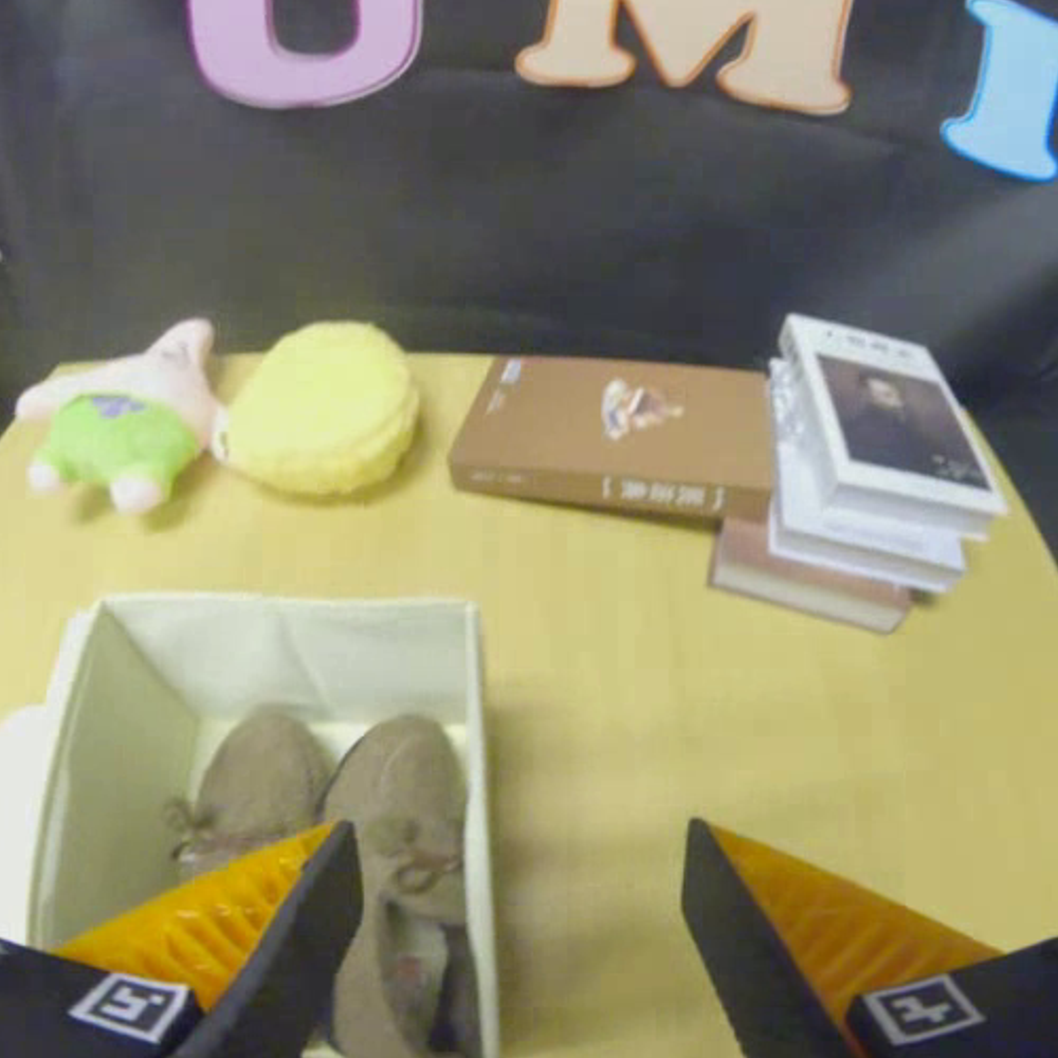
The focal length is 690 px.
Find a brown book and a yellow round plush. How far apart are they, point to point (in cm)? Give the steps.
Brown book: pixel (631, 436), depth ≈ 56.3 cm
Yellow round plush: pixel (322, 420), depth ≈ 51.5 cm
Gap across the image ≈ 24.7 cm
Depth gap = 56.3 - 51.5 = 4.8 cm
Distance = √(gap across the image² + depth gap²) = √(24.7² + 4.8²) = 25.2 cm
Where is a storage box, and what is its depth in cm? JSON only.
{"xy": [170, 663], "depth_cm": 35.8}
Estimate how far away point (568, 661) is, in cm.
48.7
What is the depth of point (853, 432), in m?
0.524
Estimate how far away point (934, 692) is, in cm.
48.9
